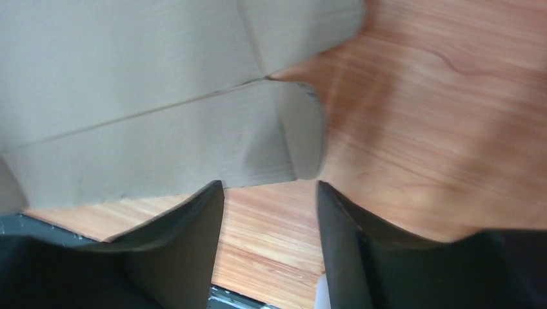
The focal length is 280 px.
[request] how far till the fingertips are even with the cardboard at (129, 122)
Roughly is fine.
[reply] It's 0.05 metres.
[request] Which direction and how far sideways to align the fingertips with the cardboard at (129, 122)? Roughly is fine.
[reply] Roughly 0.09 metres to the left for the cardboard at (129, 122).
